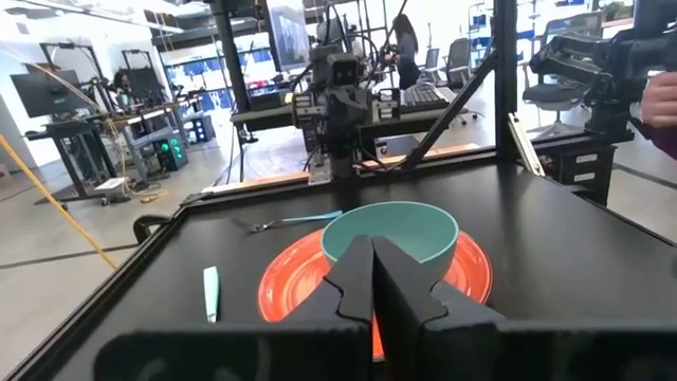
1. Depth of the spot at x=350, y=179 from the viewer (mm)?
752mm
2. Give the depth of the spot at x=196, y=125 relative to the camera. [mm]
4944mm
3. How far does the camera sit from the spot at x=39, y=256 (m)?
2.590m
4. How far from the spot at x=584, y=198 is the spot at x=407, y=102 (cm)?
70.8cm
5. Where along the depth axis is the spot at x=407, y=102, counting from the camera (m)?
1.140m
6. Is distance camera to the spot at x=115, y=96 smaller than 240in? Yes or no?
yes
